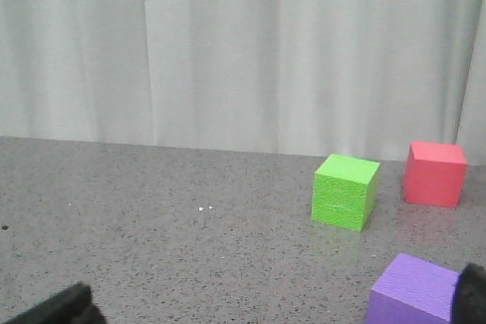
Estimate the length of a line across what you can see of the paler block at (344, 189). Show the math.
Real size ≈ 8.1 cm
Endpoints: (337, 225), (351, 157)
Apparent size = sqrt((351 - 337)^2 + (225 - 157)^2) = 69 px
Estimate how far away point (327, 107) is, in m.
0.698
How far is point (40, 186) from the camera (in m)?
0.599
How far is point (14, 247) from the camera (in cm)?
48.6
